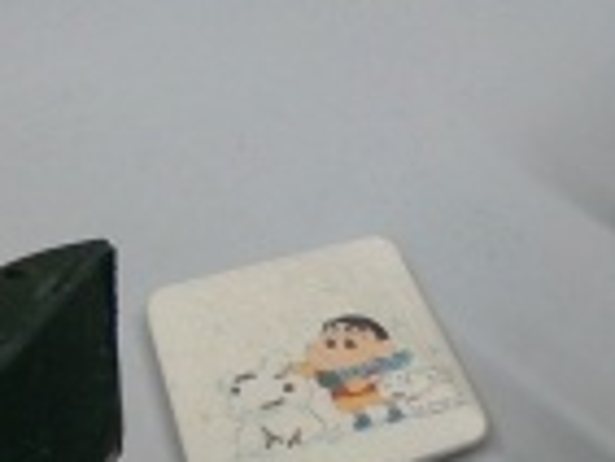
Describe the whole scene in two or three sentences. An off-white square coaster-like piece with rounded corners rests on a plain grey surface, printed with a cartoon child wearing a blue scarf and a white snowman-like figure. A dark object, probably part of the gripper, enters the view at the left edge. The rest of the surface is empty.
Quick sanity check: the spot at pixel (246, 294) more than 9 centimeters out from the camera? yep
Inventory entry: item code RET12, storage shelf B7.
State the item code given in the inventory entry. The item code is RET12.
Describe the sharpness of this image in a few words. Blurry and low in detail.
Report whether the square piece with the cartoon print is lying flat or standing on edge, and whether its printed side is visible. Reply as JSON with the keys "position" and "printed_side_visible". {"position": "lying flat", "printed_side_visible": true}
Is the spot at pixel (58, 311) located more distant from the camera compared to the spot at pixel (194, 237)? nope
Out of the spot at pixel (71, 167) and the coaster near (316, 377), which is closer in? the coaster near (316, 377)
